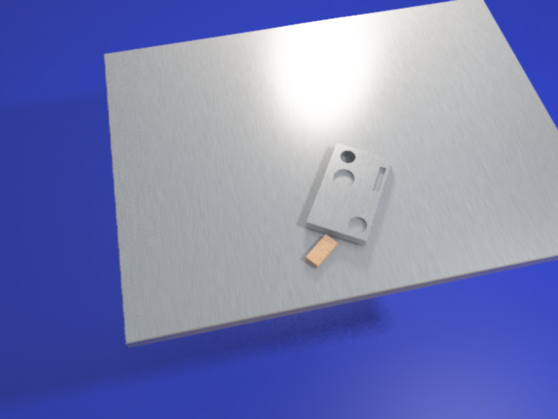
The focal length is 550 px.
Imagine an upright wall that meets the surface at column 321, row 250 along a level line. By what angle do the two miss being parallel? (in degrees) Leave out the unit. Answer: 90
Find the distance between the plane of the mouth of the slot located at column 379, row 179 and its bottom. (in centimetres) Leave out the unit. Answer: 0.6
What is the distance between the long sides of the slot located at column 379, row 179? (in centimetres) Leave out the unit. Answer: 1.3
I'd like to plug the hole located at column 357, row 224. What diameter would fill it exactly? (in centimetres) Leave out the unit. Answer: 3.5
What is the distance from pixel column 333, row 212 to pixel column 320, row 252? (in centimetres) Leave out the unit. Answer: 8.6
